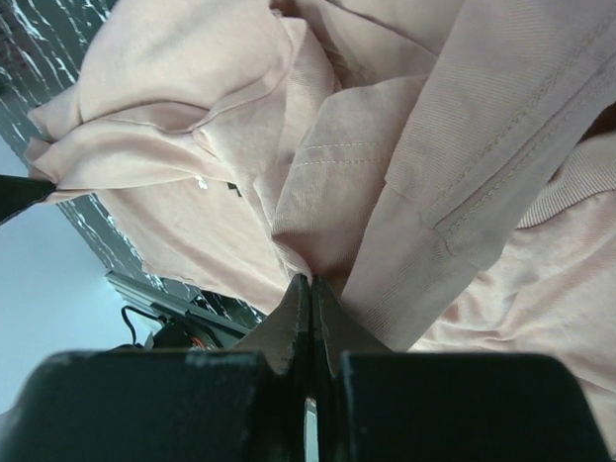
Q: How far does the surface at <545, 16> lie from the point of view of this shot? Report lengths in centimetres.
A: 10.2
Q: How far does the surface at <432, 182> lie from the point of view of this shot? Report lengths in centimetres.
A: 12.4
Q: How far does the surface at <584, 211> lie from the point of view of this shot? Report lengths in centimetres.
A: 14.0
Q: How far does the surface at <419, 91> lie from the point of view of this shot? Report lengths in centimetres.
A: 13.9
Q: How far does the surface at <605, 357> lie from the point of view of this shot? Report lengths in centimetres.
A: 18.6
